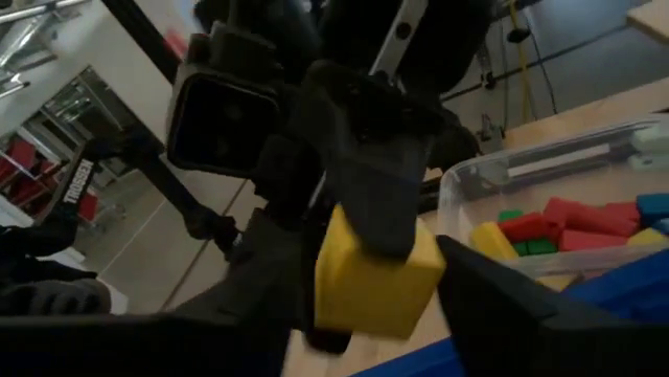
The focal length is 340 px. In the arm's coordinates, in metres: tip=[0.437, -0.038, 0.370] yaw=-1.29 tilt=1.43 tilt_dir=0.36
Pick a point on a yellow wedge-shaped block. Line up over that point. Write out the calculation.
Yellow wedge-shaped block: at (491, 244)
Going straight down, the gripper lands at: (371, 247)
Offset right in the image ≈ 0.065 m
Offset up in the image ≈ 0.258 m
Image right, in the arm's axes = (cos(yaw), sin(yaw)) = (cos(-1.29), sin(-1.29)) = (0.277, -0.961)
Image up, in the arm's axes = (-sin(yaw), cos(yaw)) = (0.961, 0.277)
Move = offset right × image right + offset up × image up = 0.065 × (0.277, -0.961) + 0.258 × (0.961, 0.277) = (0.266, 0.009) m
New position = tip + move = (0.437, -0.038) + (0.266, 0.009) = (0.703, -0.029) m
Distance to move = √(0.266² + 0.009²) = 0.266 m
Lined up to begin with (within 0.02 m)? 0.266 ≥ 0.02, so no
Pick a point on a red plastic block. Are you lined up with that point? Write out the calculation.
Red plastic block: at (577, 240)
Going straight down, the gripper lands at: (371, 247)
Offset right in the image ≈ 0.145 m
Offset up in the image ≈ 0.210 m
Image right, in the arm's axes = (cos(yaw), sin(yaw)) = (cos(-1.29), sin(-1.29)) = (0.277, -0.961)
Image up, in the arm's axes = (-sin(yaw), cos(yaw)) = (0.961, 0.277)
Move = offset right × image right + offset up × image up = 0.145 × (0.277, -0.961) + 0.210 × (0.961, 0.277) = (0.242, -0.081) m
New position = tip + move = (0.437, -0.038) + (0.242, -0.081) = (0.679, -0.119) m
Distance to move = √(0.242² + (-0.081)²) = 0.255 m
Lined up (within 0.02 m)? 0.255 ≥ 0.02, so no
